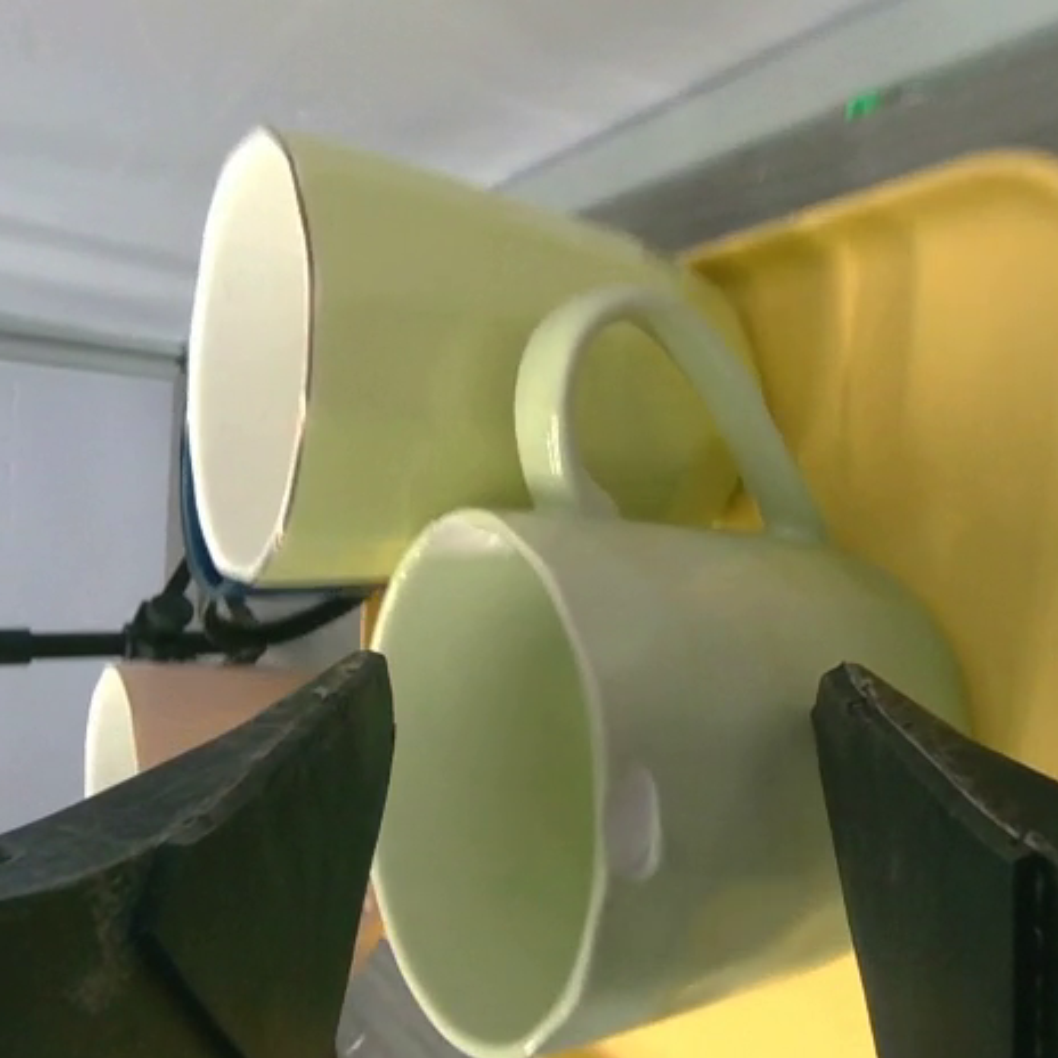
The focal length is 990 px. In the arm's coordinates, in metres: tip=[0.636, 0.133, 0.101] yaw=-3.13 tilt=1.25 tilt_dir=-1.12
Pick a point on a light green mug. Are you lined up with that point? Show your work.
Light green mug: at (603, 867)
Spot straight below the gripper: (911, 686)
Offset right in the picture ≈ 0.018 m (measured in the arm's xy plane; from this camera angle, the point appears left of the landing spot)
Offset up in the picture ≈ -0.024 m
Picture right, in the arm's axes = (cos(yaw), sin(yaw)) = (cos(-3.13), sin(-3.13)) = (-1.000, -0.012)
Picture up, in the arm's axes = (-sin(yaw), cos(yaw)) = (0.012, -1.000)
Move = offset right × picture right + offset up × picture up = 0.018 × (-1.000, -0.012) + (-0.024) × (0.012, -1.000) = (-0.018, 0.024) m
Goal = tip + move = (0.636, 0.133) + (-0.018, 0.024) = (0.618, 0.157) m
Distance to move = √((-0.018)² + 0.024²) = 0.030 m
Lined up (within 0.02 m)? 0.030 ≥ 0.02, so no
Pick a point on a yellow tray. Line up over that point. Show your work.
Yellow tray: at (945, 297)
Spot straight below the gripper: (911, 686)
Offset right in the picture ≈ 0.017 m
Offset up in the picture ≈ 0.075 m
Picture right, in the arm's axes = (cos(yaw), sin(yaw)) = (cos(-3.13), sin(-3.13)) = (-1.000, -0.012)
Picture up, in the arm's axes = (-sin(yaw), cos(yaw)) = (0.012, -1.000)
Move = offset right × picture right + offset up × picture up = 0.017 × (-1.000, -0.012) + 0.075 × (0.012, -1.000) = (-0.016, -0.075) m
Goal = tip + move = (0.636, 0.133) + (-0.016, -0.075) = (0.620, 0.058) m
Distance to move = √((-0.016)² + (-0.075)²) = 0.077 m
Lined up already (within 0.02 m)? 0.077 ≥ 0.02, so no
